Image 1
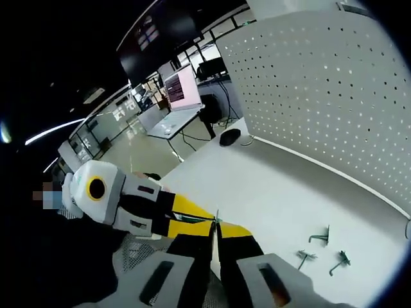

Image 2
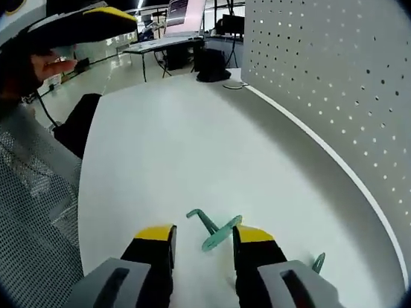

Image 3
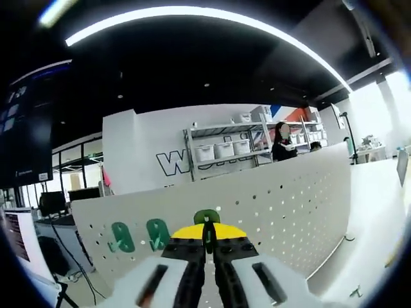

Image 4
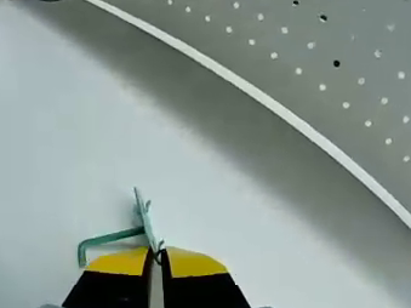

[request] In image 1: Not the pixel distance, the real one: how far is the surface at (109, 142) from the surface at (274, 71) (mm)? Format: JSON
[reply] {"estimate_mm": 6686}
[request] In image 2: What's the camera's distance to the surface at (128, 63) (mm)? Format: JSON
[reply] {"estimate_mm": 3864}
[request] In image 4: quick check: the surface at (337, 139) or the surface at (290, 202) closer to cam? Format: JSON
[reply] {"estimate": "surface at (290, 202)"}
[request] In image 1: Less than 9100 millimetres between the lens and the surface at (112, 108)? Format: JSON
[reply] {"estimate": true}
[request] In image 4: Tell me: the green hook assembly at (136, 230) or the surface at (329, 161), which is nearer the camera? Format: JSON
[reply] {"estimate": "green hook assembly at (136, 230)"}
